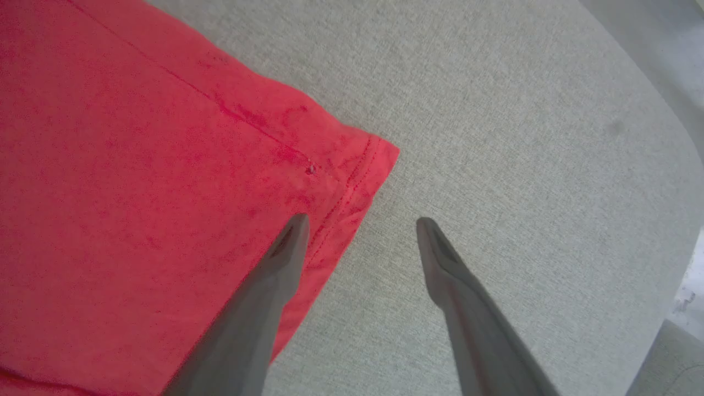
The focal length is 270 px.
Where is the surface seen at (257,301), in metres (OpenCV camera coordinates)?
(-0.024, 0.027, 0.069)

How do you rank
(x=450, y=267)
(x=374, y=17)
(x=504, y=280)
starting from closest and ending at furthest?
(x=450, y=267) < (x=374, y=17) < (x=504, y=280)

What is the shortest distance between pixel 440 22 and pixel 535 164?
10.6 centimetres

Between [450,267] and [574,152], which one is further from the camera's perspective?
[574,152]

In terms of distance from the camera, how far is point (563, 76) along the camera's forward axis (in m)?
0.179

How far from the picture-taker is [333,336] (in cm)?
14.4

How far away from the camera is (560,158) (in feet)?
0.583

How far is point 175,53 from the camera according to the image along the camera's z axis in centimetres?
11.6

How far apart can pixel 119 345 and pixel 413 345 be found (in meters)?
0.150

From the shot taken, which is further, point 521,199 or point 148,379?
point 521,199

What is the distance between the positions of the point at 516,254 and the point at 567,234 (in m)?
0.046

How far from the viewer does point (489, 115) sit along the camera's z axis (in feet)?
0.532

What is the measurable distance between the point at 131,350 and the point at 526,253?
226mm

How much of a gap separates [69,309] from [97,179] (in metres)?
0.062

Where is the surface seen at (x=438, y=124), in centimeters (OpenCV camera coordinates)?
(4.9, -4.1, 15.3)

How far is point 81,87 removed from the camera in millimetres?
110

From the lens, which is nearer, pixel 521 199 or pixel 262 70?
pixel 262 70

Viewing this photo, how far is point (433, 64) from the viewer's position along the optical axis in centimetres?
15.2

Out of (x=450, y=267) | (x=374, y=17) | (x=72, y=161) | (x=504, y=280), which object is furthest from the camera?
(x=504, y=280)

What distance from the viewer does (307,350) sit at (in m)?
0.142

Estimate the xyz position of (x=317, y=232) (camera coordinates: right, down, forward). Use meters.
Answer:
(-0.018, 0.018, 0.135)

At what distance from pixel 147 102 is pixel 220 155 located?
3.8cm

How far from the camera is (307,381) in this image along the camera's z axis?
0.473 feet
